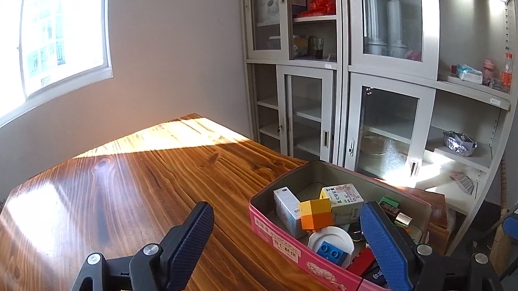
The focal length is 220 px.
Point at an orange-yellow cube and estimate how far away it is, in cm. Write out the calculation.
Pixel: (316, 215)
Edge pixels: (300, 217), (332, 212)
Size in pixels = sqrt((332 - 300)^2 + (217 - 212)^2) = 32 px
Actual size: about 4.3 cm
Depth = focal length * actual size / size in pixels = 220 * 4.3 / 32 = 29.6 cm
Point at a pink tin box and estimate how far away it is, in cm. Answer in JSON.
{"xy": [286, 246], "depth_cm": 27.1}
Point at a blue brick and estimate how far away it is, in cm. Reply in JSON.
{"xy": [331, 252], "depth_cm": 23.4}
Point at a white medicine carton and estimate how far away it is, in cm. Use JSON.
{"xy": [342, 203], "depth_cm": 28.8}
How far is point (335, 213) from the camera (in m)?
0.290
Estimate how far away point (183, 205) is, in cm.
38.8
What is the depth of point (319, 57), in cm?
130.2
